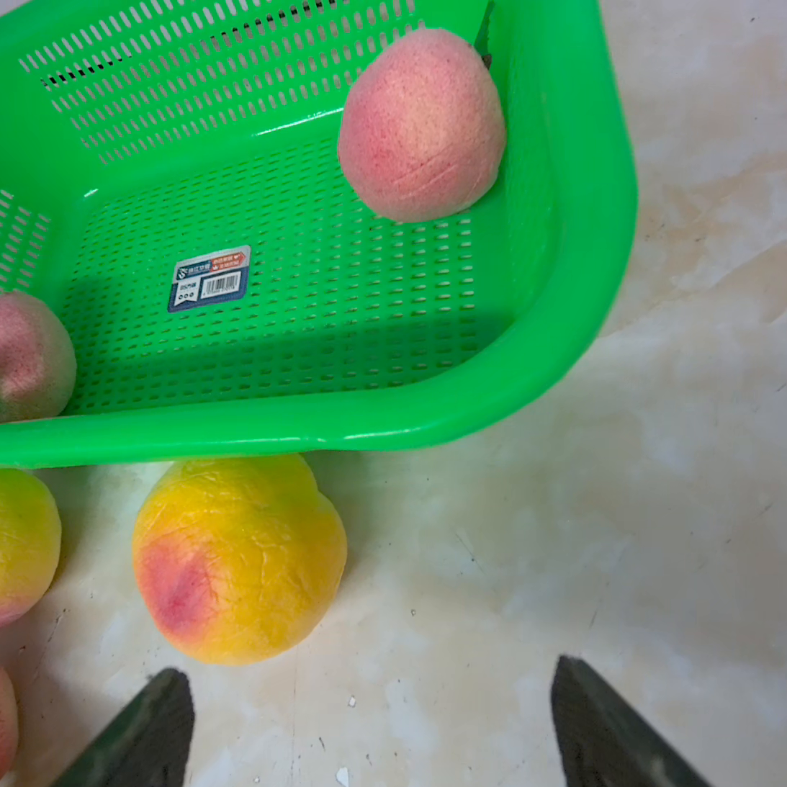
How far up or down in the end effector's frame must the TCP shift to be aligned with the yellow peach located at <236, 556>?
21 millimeters down.
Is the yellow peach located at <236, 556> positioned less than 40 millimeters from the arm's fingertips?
No.
